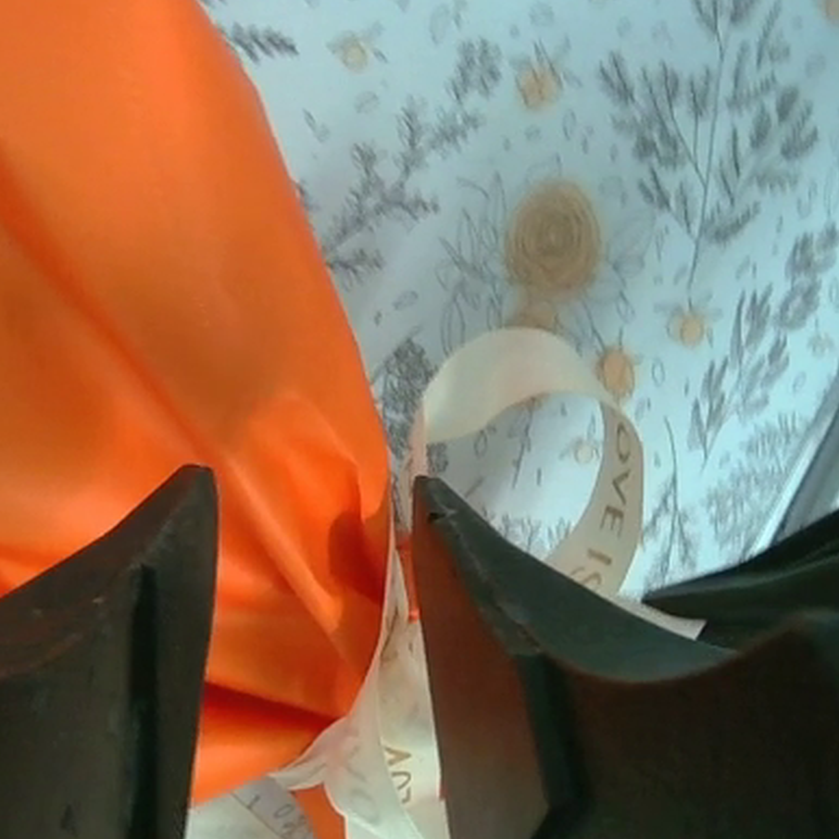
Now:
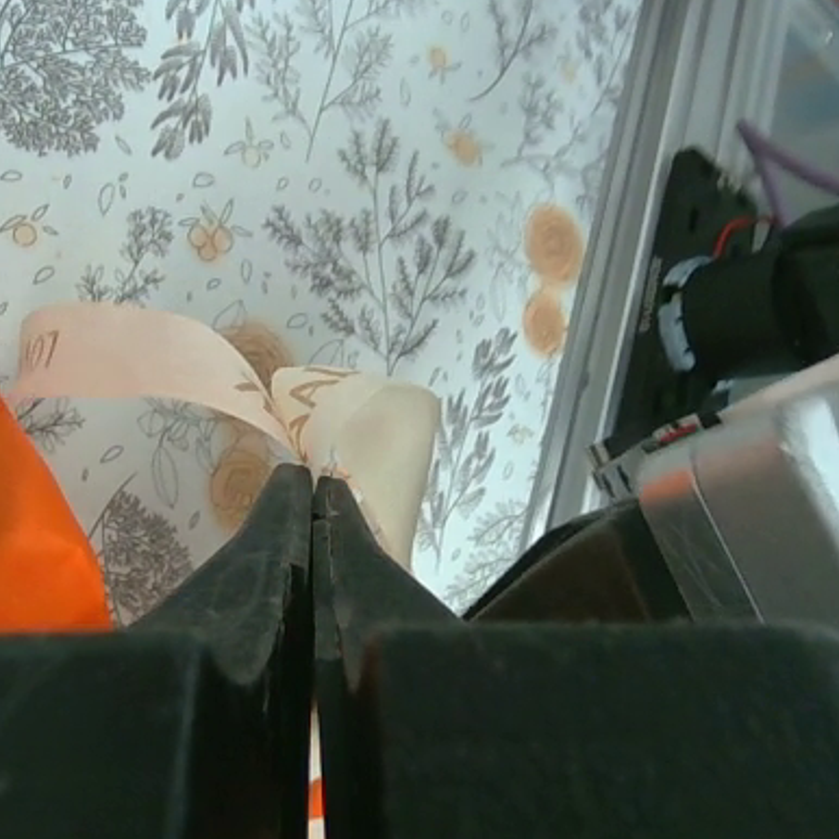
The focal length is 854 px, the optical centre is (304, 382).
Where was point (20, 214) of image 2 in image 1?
[353, 33]
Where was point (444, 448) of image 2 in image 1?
[736, 348]
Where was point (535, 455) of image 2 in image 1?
[832, 370]
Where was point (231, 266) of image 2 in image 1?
[554, 116]
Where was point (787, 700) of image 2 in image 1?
on the gripper
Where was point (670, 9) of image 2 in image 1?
out of view
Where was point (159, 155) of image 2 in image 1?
out of view
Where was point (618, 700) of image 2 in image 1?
on the gripper
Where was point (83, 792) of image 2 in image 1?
on the gripper
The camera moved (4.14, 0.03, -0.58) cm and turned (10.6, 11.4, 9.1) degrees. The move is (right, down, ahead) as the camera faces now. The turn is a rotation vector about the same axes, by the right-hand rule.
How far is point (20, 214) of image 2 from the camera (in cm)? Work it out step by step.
Match in image 1: (353, 33)
Lens distortion: small
With the camera's turn undone = (353, 33) rotated by (-10.6, -11.4, -9.1) degrees = (143, 213)
Parallax in x = 143 - 20 = 123 px
Pixels from centre = 143 - 304 = -161 px
Depth = (focal length · move right - pixels from centre · move ahead) / parallax = (854 · 4.14 - (-161) · (-0.58)) / 123 = (3535.56 - 93.38) / 123 = 3442.18 / 123 = 28.0 cm
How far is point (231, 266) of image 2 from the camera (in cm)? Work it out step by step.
Match in image 1: (554, 116)
Lens distortion: small
With the camera's turn undone = (554, 116) rotated by (-10.6, -11.4, -9.1) degrees = (342, 267)
Parallax in x = 342 - 231 = 111 px
Pixels from centre = 342 - 304 = 38 px
Depth = (focal length · move right - pixels from centre · move ahead) / parallax = (854 · 4.14 - 38 · (-0.58)) / 111 = (3535.56 - (-22.04)) / 111 = 3557.6 / 111 = 32.1 cm
